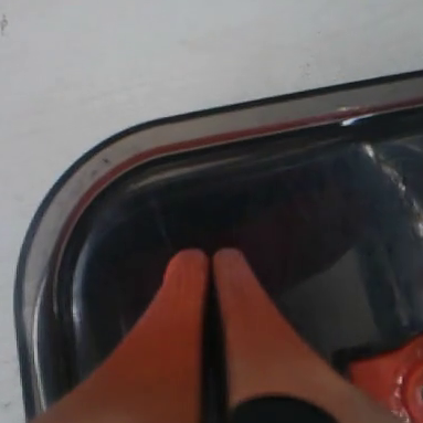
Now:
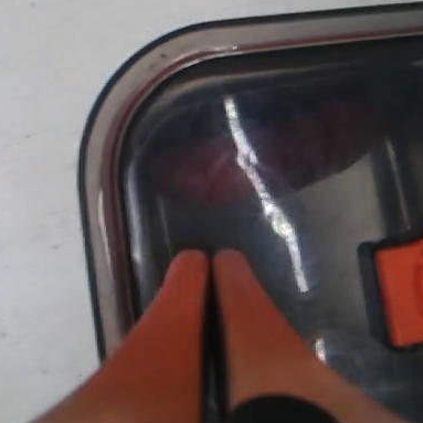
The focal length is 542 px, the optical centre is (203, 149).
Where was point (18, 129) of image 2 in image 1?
out of view
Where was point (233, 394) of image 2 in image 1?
on the gripper
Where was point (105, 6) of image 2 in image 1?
[70, 118]
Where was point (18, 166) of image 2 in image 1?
out of view
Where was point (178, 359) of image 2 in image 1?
on the gripper
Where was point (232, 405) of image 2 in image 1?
on the gripper
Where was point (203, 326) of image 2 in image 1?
on the gripper
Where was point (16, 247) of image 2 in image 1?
out of view
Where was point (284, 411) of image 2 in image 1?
on the gripper
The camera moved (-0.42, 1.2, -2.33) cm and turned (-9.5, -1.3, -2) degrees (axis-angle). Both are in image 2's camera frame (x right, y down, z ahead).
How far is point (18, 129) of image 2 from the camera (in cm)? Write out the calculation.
Same point in image 1: out of view, so can't triangulate
Depth by eye: about 22.0 cm
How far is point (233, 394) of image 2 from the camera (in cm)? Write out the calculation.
Same point in image 1: it moves with the camera, so can't triangulate
Depth by eye: about 6.8 cm
